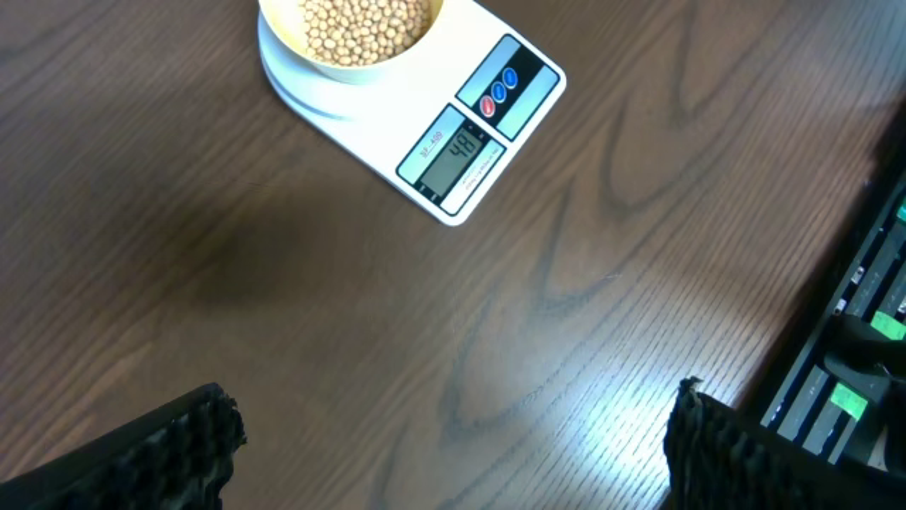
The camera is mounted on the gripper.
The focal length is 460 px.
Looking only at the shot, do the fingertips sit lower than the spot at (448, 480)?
No.
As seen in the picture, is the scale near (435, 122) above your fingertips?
Yes.
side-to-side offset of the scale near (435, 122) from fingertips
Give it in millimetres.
Left: 17 mm.
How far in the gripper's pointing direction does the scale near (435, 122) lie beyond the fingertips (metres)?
0.280 m.
